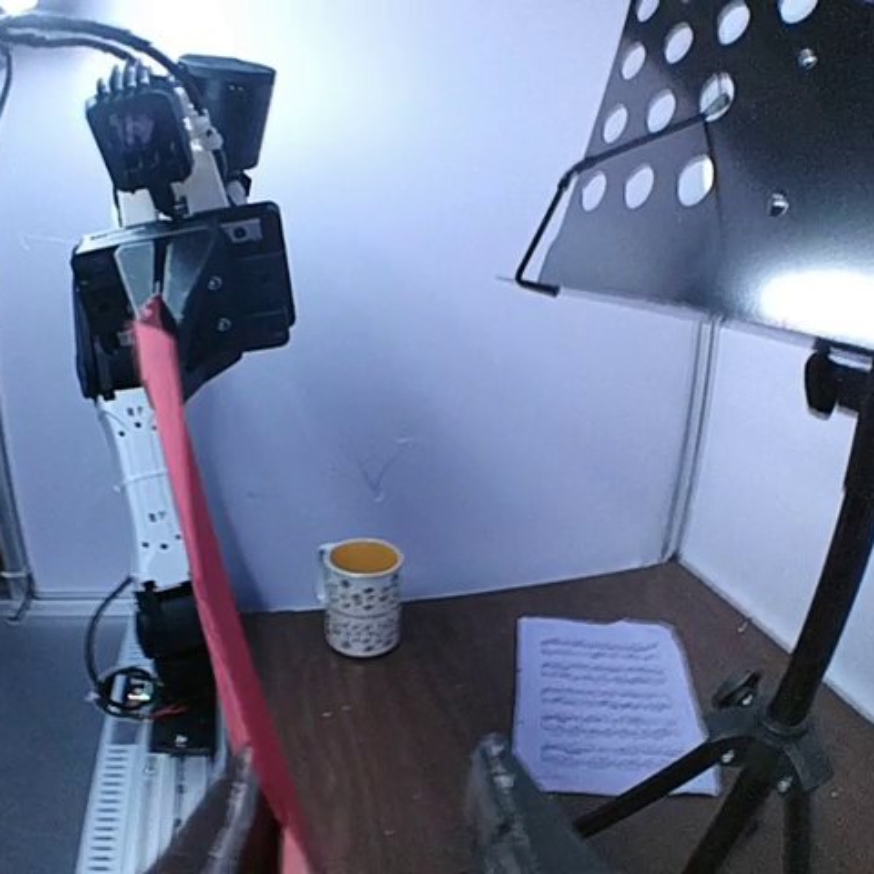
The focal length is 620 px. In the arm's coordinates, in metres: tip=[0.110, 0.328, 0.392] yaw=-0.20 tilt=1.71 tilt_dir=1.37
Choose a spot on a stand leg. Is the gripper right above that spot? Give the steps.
Stand leg: pixel (694, 763)
Spot straight below the gripper: below the picture
Gap right in the picture ~ 0.156 m
Gap up in the picture ~ 0.110 m
Picture right, in the arm's axes = (cos(yaw), sin(yaw)) = (cos(-0.20), sin(-0.20)) = (0.980, -0.199)
Picture up, in the arm's axes = (-sin(yaw), cos(yaw)) = (0.199, 0.980)
Move = gap right * picture right + gap up * picture up = 0.156 * (0.980, -0.199) + 0.110 * (0.199, 0.980) = (0.175, 0.077) m
Target = tip + move = (0.110, 0.328) + (0.175, 0.077) = (0.285, 0.405) m
Length of the move = sqrt(0.175**2 + 0.077**2) = 0.191 m
Lined up (within 0.02 m)? 0.191 >= 0.02, so no
